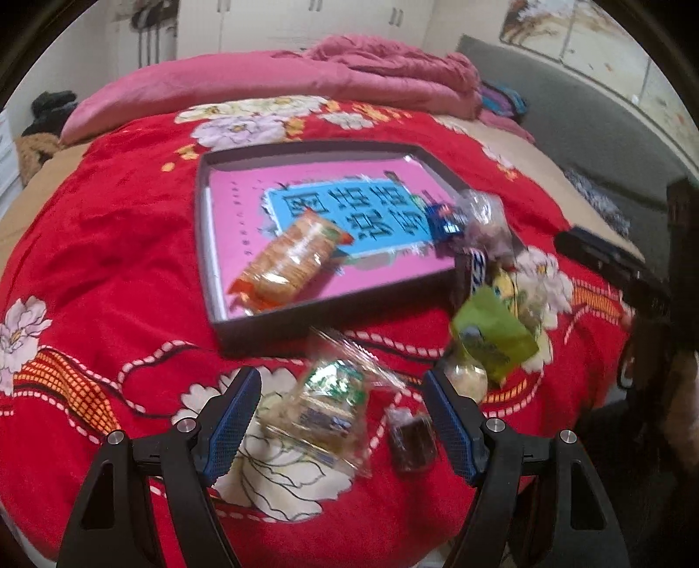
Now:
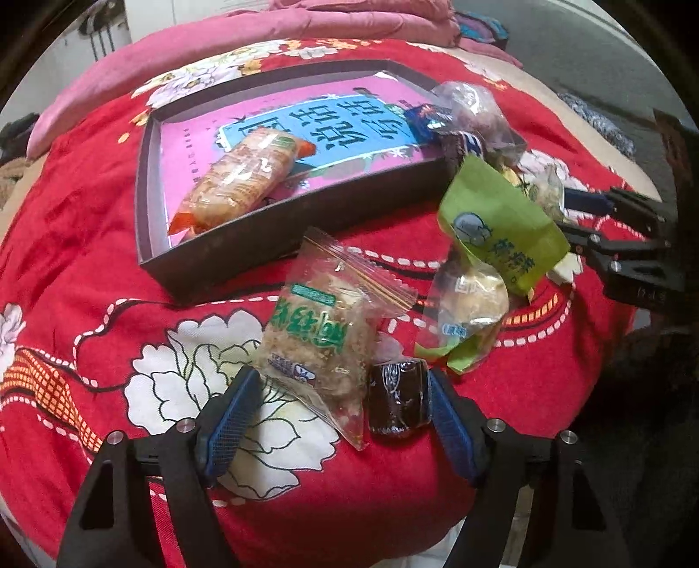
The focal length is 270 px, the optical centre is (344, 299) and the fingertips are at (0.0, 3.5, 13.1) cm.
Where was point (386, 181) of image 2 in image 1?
[408, 286]
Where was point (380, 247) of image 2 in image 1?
[395, 337]
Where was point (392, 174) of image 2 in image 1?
[413, 281]
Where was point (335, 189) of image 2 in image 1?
[370, 290]
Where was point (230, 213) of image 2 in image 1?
[286, 293]
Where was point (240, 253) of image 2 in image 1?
[291, 326]
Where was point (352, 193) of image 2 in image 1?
[381, 293]
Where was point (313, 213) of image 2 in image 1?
[351, 305]
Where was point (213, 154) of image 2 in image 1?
[261, 219]
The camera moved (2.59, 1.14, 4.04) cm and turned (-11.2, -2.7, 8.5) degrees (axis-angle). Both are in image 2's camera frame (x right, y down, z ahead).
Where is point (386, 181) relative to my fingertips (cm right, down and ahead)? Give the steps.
In image 1: (408, 286)
Lens distortion: too large to triangulate
Depth ≈ 13.3 cm
Right of the camera ≈ 2.3 cm
Down from the camera ≈ -6.3 cm
Offset = (right, down, depth) - fingertips = (2.3, -6.3, 13.3) - (0.0, 3.5, 13.1) = (2.3, -9.8, 0.2) cm
Is that point where the fingertips would close? no
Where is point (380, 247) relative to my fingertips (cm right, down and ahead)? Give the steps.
In image 1: (395, 337)
Lens distortion: small
Corrected for the turn = (395, 337) rotated by (11.2, 2.7, -8.5) degrees = (409, 275)
Shift in x = 409 - 380 = 29 px
Pixels from centre = 409 - 344 = 65 px
Depth = (focal length × move right - pixels from centre × move ahead) / shift = (270 × 2.59 - 65 × 4.04) / 29 = (699.3 - 262.6) / 29 = 436.7 / 29 = 15.1 cm
Right of the camera = (x - centre x) × depth / focal length = (380 - 344) × 15.1 / 270 = 2.0 cm
Down from the camera = (y - centre y) × depth / focal length = (247 - 299) × 15.1 / 270 = -2.9 cm
Offset = (right, down, depth) - fingertips = (2.0, -2.9, 15.1) - (0.0, 3.5, 13.1) = (2.0, -6.4, 2.0) cm
Is that point where the fingertips would close? no
